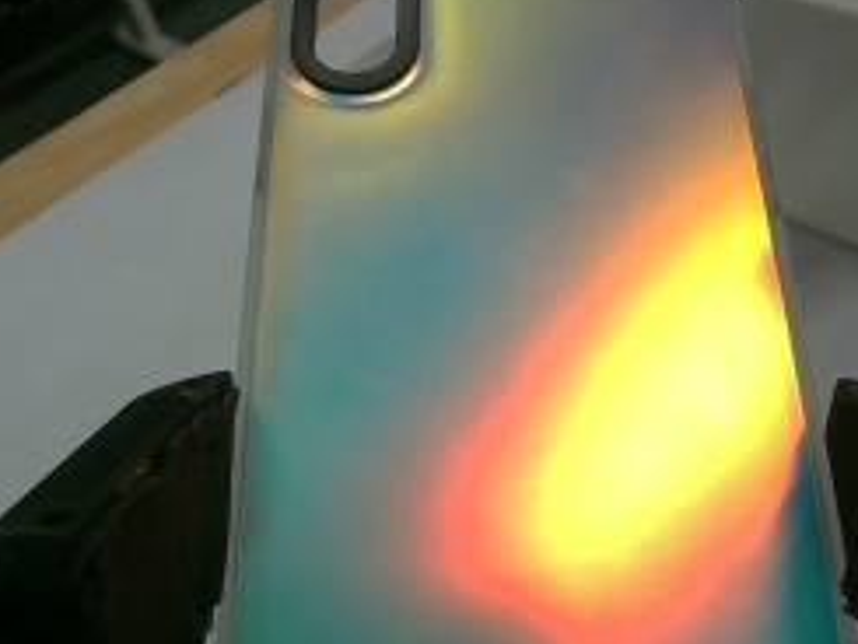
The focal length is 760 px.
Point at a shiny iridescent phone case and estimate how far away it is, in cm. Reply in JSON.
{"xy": [537, 624], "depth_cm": 8.1}
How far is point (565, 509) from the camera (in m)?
0.09
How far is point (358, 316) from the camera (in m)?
0.09
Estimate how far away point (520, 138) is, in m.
0.10
